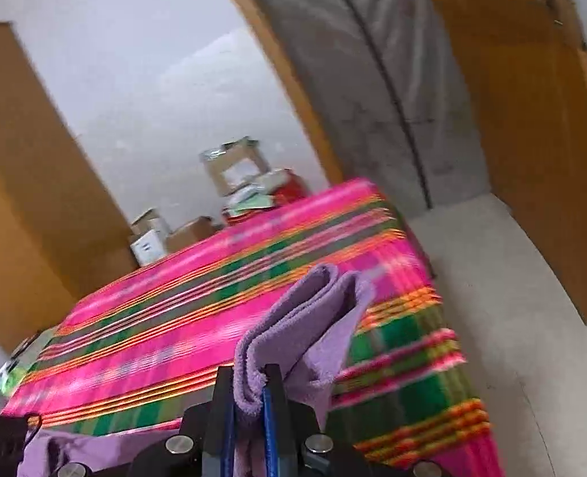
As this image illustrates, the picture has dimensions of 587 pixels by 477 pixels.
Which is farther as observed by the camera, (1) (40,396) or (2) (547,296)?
(2) (547,296)

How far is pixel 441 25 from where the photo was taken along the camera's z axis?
1397 millimetres

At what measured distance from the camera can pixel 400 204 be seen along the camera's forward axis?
184.6cm

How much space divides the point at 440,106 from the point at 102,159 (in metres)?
1.679

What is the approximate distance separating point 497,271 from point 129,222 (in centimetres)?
170.4

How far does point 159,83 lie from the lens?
4.332 ft

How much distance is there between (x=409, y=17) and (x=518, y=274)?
124.7 centimetres

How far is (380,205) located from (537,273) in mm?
1029

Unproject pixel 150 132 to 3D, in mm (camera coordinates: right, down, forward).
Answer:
(-615, -490, 1422)

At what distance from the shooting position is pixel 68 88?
4.263ft

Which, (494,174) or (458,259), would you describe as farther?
(494,174)

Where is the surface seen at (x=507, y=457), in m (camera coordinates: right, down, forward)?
(0.578, 0.525, 0.645)

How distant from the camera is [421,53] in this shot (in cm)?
147.9

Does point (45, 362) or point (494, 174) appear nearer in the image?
point (45, 362)

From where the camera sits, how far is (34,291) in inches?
43.83

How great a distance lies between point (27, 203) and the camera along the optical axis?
3.365 feet

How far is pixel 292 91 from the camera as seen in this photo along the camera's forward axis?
133.4 centimetres

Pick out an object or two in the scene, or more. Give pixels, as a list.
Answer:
- open wooden door (532, 111)
- floor (554, 356)
